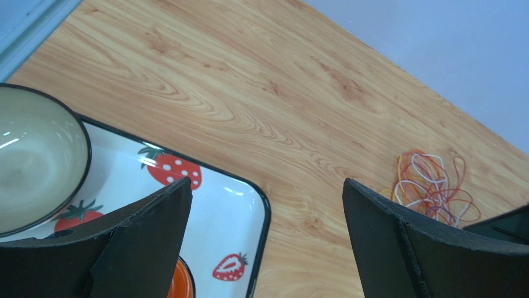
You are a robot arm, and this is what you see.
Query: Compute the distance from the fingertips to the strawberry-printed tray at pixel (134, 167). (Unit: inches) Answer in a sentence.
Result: Distance from the claw tips to the strawberry-printed tray at pixel (134, 167) is estimated at 8.9 in.
